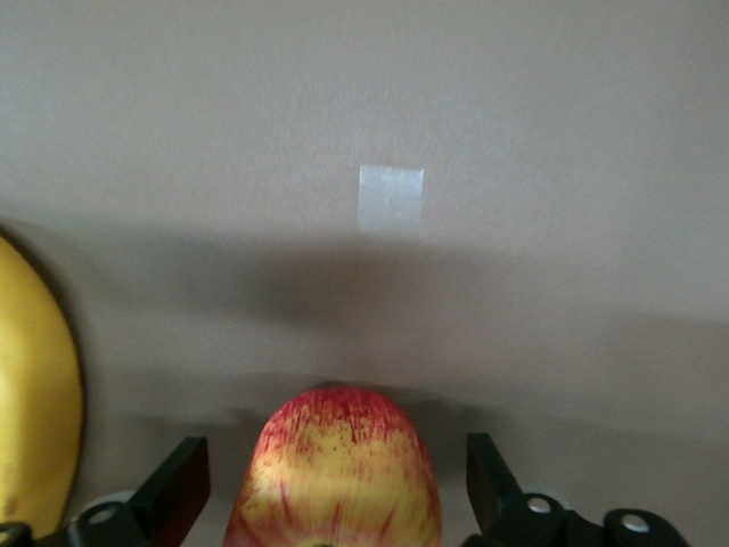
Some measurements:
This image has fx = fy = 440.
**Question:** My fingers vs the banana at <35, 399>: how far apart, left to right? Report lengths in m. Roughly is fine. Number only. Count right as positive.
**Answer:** -0.10

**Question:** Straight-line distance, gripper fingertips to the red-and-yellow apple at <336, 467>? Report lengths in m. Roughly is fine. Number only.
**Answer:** 0.04

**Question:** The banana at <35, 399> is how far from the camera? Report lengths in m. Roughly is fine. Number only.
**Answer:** 0.15

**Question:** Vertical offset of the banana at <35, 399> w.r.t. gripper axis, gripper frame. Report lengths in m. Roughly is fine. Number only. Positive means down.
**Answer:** -0.02

